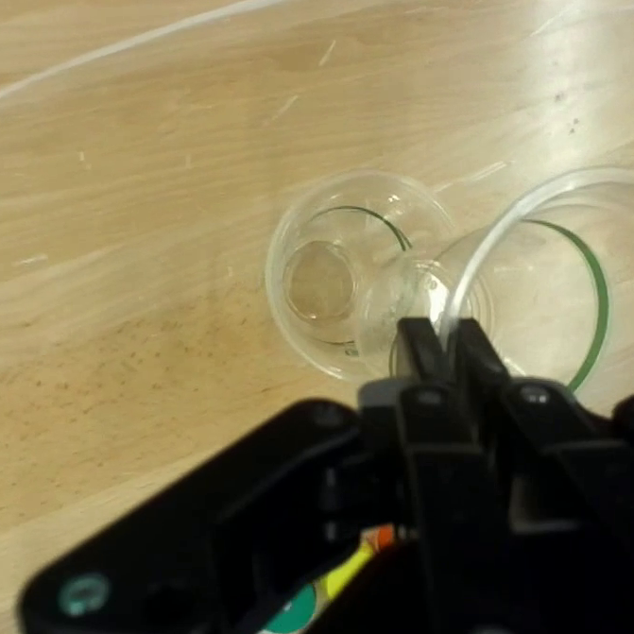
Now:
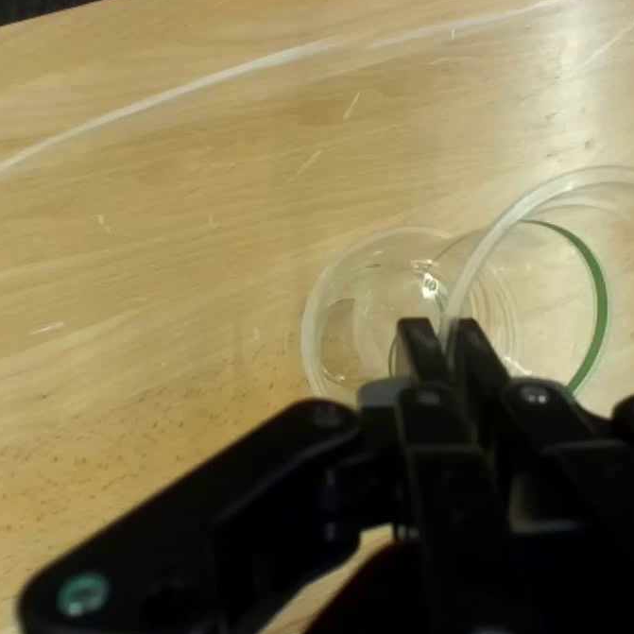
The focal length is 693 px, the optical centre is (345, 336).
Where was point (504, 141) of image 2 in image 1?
[475, 92]
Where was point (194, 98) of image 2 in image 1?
[173, 40]
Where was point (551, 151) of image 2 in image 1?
[521, 104]
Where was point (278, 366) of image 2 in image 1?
[250, 303]
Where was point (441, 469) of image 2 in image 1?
on the gripper
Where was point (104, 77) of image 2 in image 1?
[85, 16]
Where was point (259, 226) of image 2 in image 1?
[234, 168]
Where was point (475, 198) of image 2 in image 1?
[445, 148]
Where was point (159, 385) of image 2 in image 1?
[136, 318]
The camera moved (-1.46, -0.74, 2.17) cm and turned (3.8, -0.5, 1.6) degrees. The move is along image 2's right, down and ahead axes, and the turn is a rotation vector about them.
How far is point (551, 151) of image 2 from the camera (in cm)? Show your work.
Match in image 1: (521, 104)
Lens distortion: small
Without the rotation = (521, 104) rotated by (-3.8, 0.5, -1.6) degrees = (518, 149)
Parallax in x = 518 − 551 = -33 px
Pixels from centre = 518 − 345 = 173 px
Depth = (focal length × move right − pixels from centre × move ahead) ÷ parallax = (693 × (-1.46) − 173 × 2.17) ÷ (-33) = (-1011.78 − 375.41) ÷ (-33) = -1387.19 ÷ (-33) = 42.0 cm
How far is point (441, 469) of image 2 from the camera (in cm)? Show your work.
Match in image 1: it moves with the camera, so can't triangulate
Depth by eye ≈ 9.7 cm
